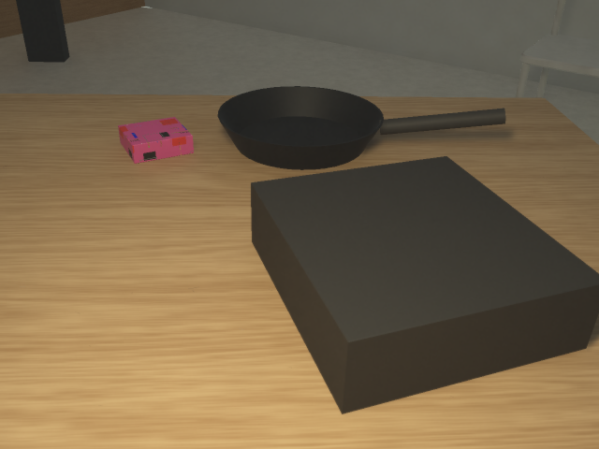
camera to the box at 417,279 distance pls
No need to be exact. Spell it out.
fifty centimetres
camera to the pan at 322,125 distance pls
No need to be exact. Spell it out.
ninety-six centimetres
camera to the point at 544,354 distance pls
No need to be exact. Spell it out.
fifty-two centimetres
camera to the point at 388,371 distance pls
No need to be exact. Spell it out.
forty-six centimetres
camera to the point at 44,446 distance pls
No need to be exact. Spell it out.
forty-four centimetres
